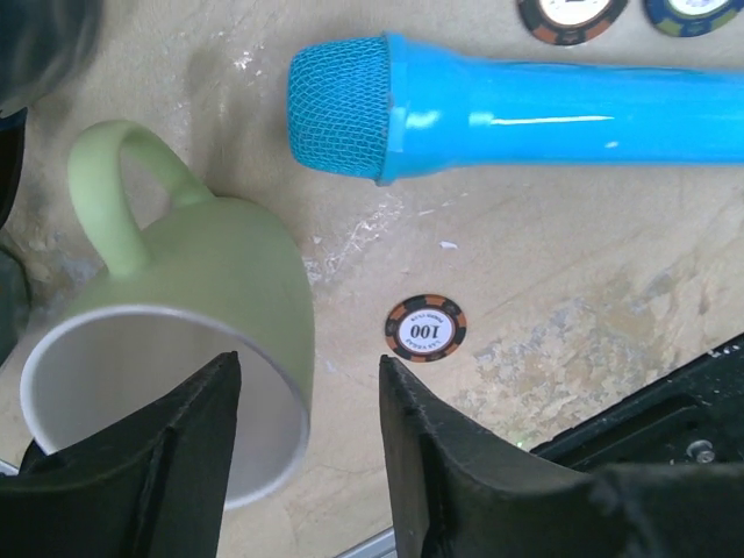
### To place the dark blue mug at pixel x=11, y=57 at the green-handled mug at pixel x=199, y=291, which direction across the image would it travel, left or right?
right

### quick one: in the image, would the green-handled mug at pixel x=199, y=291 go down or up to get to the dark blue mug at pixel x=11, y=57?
up

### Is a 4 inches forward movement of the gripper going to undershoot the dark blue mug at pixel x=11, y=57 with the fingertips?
No.

